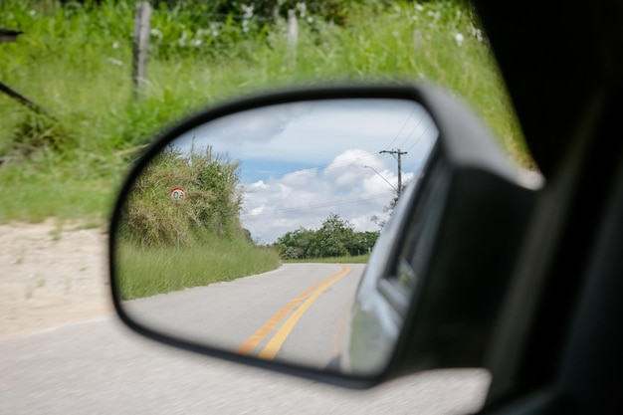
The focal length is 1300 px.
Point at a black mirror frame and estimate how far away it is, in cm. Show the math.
Position in the image: (452, 143)
Opposite edges: (123, 322), (467, 110)
Size in the image = sqrt((467 - 123)^2 + (322 - 110)^2) = 404 px
Actual size: about 21.1 cm
Distance = focal length * actual size / size in the image = 1300 * 21.1 / 404 = 67.9 cm
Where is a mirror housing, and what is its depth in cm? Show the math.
Position in the image: (396, 271)
Opposite edges: (112, 280), (521, 235)
Size in the image = sqrt((521 - 112)^2 + (280 - 235)^2) = 411 px
Actual size: about 20.8 cm
Distance = focal length * actual size / size in the image = 1300 * 20.8 / 411 = 65.8 cm
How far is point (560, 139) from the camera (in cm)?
67.6
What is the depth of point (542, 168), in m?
0.688
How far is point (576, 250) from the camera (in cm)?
64.9
